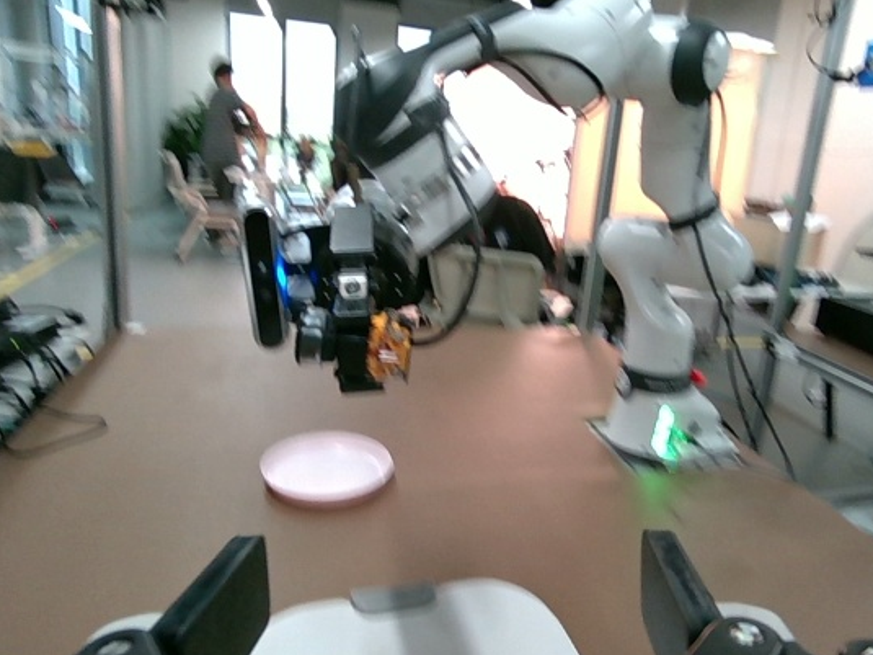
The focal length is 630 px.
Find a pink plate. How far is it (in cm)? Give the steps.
Position in the image: (325, 466)
Opposite edges: (260, 469), (395, 469)
Span in pixels = 395 - 260 = 135 px
True span ≈ 19.3 cm
Depth = focal length · true span / span in pixels = 630 · 19.3 / 135 = 90.1 cm
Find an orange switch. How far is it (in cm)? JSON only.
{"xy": [390, 352], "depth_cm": 52.7}
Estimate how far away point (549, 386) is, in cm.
137.8
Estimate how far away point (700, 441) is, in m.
1.110
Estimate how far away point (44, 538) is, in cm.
74.5
